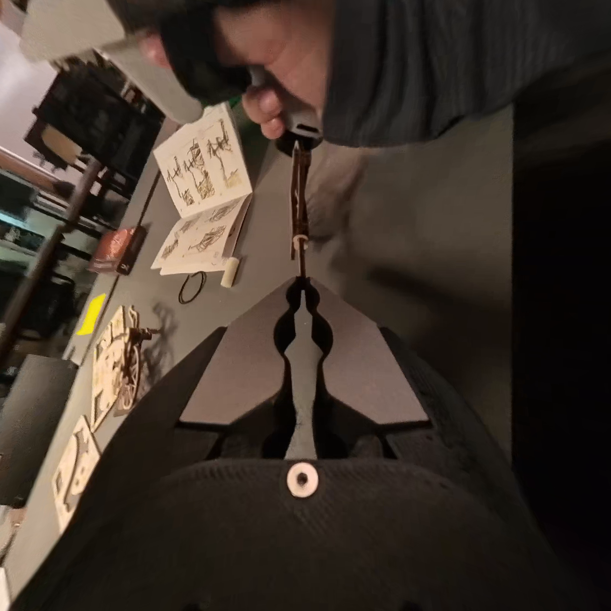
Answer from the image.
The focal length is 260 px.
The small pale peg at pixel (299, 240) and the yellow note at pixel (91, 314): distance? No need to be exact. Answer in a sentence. The distance of the small pale peg at pixel (299, 240) from the yellow note at pixel (91, 314) is about 58 cm.
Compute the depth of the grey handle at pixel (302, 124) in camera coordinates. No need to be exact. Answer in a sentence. The camera sees the grey handle at pixel (302, 124) at a depth of 17 cm.
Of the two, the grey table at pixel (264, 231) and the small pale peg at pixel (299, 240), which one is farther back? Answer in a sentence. Of the grey table at pixel (264, 231) and the small pale peg at pixel (299, 240), the one sitting further away is the grey table.
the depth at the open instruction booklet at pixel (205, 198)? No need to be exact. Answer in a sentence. The depth of the open instruction booklet at pixel (205, 198) is 32 cm.
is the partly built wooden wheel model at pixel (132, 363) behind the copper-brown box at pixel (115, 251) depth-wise nope
